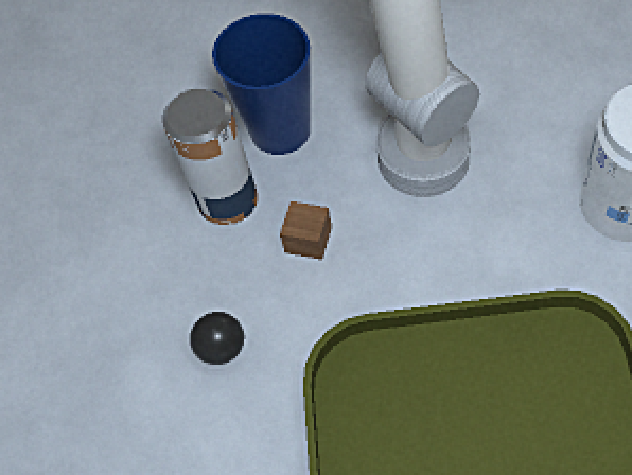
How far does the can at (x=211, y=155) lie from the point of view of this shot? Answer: 0.767 m.
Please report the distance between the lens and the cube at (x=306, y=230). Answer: 0.814 m.
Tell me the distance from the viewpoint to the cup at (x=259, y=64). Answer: 0.872 m.
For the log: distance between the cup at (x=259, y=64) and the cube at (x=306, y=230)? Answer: 0.165 m.
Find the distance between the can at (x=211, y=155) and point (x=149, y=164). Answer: 0.154 m.
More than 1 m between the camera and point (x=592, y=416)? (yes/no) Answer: No.
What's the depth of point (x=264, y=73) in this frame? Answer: 0.881 m.
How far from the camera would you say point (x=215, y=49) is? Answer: 0.815 m.
